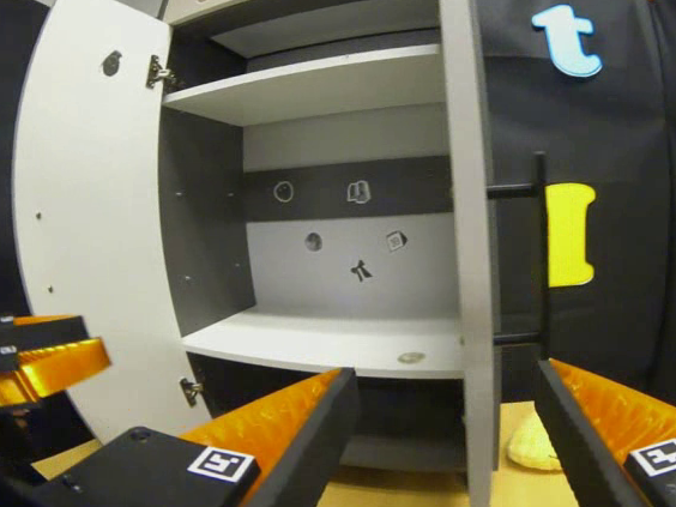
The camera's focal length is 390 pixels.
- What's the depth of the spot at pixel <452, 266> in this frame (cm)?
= 66.7
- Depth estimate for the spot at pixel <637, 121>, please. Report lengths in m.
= 0.746
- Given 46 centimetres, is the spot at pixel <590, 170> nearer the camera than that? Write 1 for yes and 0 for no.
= 0
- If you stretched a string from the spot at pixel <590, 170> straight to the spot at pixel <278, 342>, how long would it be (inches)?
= 34.7
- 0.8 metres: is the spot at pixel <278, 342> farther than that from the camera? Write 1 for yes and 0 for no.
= 0
